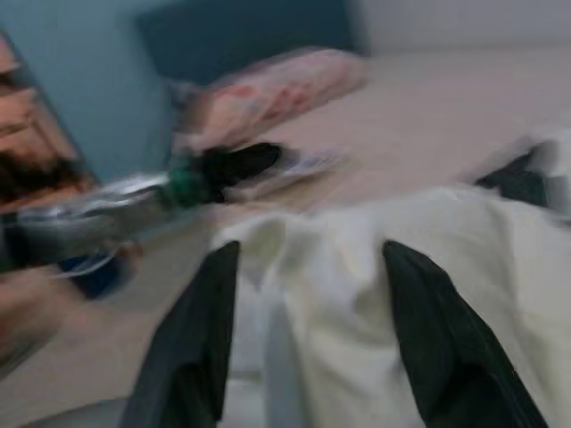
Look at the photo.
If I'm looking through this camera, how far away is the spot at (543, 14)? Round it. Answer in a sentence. Measured from the camera, the spot at (543, 14) is 0.85 m away.
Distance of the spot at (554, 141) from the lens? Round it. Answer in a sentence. In this image, the depth of the spot at (554, 141) is roughly 0.42 m.
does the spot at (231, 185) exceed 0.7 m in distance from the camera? no
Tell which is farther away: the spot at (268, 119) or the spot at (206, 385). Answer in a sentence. Of the spot at (268, 119) and the spot at (206, 385), the one sitting further away is the spot at (268, 119).
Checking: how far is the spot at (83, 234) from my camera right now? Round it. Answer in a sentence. The depth of the spot at (83, 234) is 0.35 m.
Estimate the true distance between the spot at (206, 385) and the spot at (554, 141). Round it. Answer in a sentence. The direct distance between the spot at (206, 385) and the spot at (554, 141) works out to 0.49 m.
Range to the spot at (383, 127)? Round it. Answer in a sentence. The image puts the spot at (383, 127) at a depth of 0.83 m.
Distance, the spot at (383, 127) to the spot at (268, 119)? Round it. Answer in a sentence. The real-world distance between the spot at (383, 127) and the spot at (268, 119) is approximately 0.38 m.
